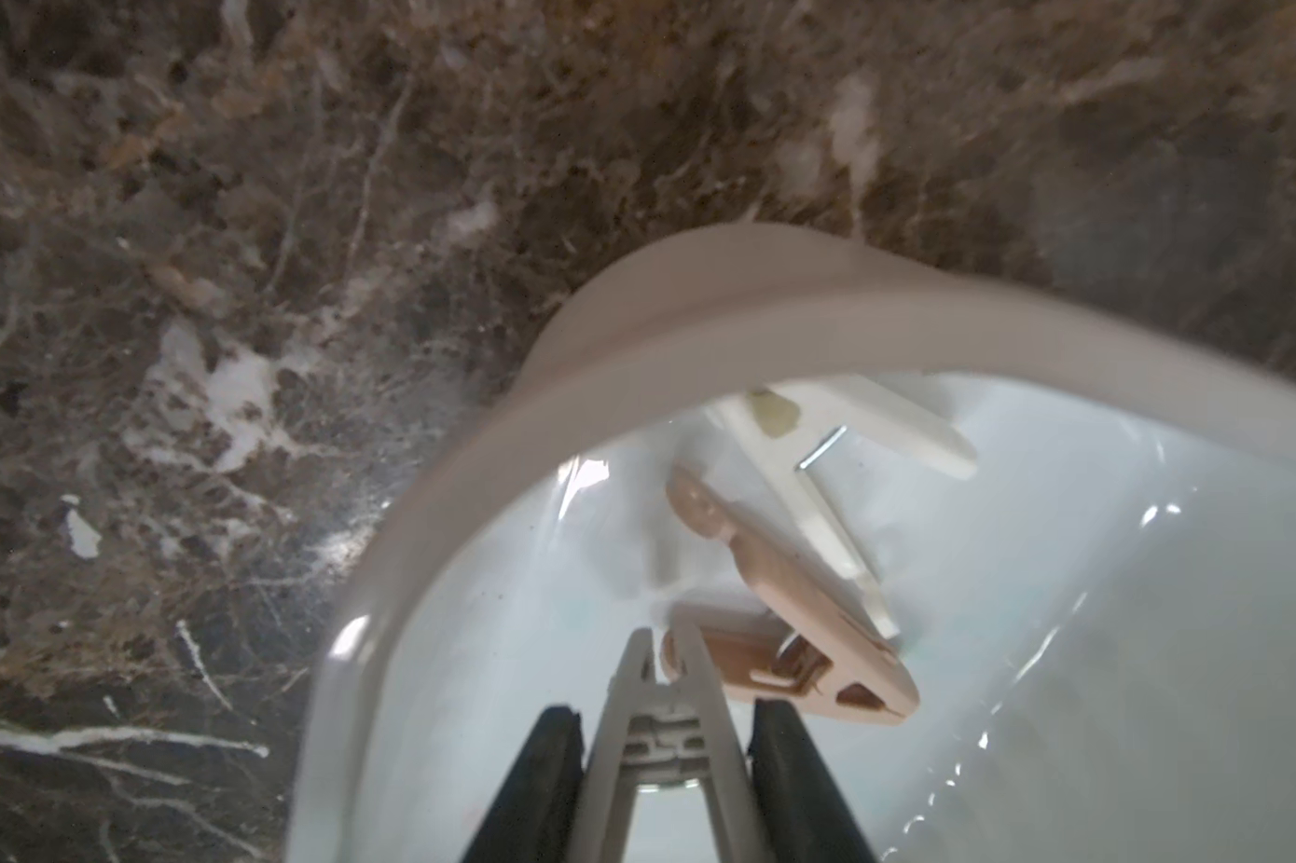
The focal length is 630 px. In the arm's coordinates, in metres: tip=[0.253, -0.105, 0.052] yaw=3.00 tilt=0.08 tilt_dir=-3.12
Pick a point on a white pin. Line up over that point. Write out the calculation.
White pin: at (889, 428)
Spot straight below the gripper: (658, 550)
Offset right in the picture: about 0.040 m
Offset up in the picture: about 0.034 m
Picture right, in the arm's axes = (cos(yaw), sin(yaw)) = (cos(3.00), sin(3.00)) = (-0.990, 0.141)
Picture up, in the arm's axes = (-sin(yaw), cos(yaw)) = (-0.141, -0.990)
Move = offset right * picture right + offset up * picture up = 0.040 * (-0.990, 0.141) + 0.034 * (-0.141, -0.990) = (-0.044, -0.028) m
New position = tip + move = (0.253, -0.105) + (-0.044, -0.028) = (0.209, -0.133) m
Distance to move = sqrt((-0.044)^2 + (-0.028)^2) = 0.052 m
Lined up before moving (within 0.02 m)? 0.052 >= 0.02, so no
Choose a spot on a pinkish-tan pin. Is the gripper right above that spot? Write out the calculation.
Pinkish-tan pin: at (792, 601)
Spot straight below the gripper: (658, 550)
Offset right in the picture: about 0.027 m
Offset up in the picture: about -0.004 m
Picture right, in the arm's axes = (cos(yaw), sin(yaw)) = (cos(3.00), sin(3.00)) = (-0.990, 0.141)
Picture up, in the arm's axes = (-sin(yaw), cos(yaw)) = (-0.141, -0.990)
Move = offset right * picture right + offset up * picture up = 0.027 * (-0.990, 0.141) + (-0.004) * (-0.141, -0.990) = (-0.026, 0.008) m
New position = tip + move = (0.253, -0.105) + (-0.026, 0.008) = (0.227, -0.097) m
Distance to move = sqrt((-0.026)^2 + 0.008^2) = 0.027 m
Lined up (within 0.02 m)? 0.027 >= 0.02, so no
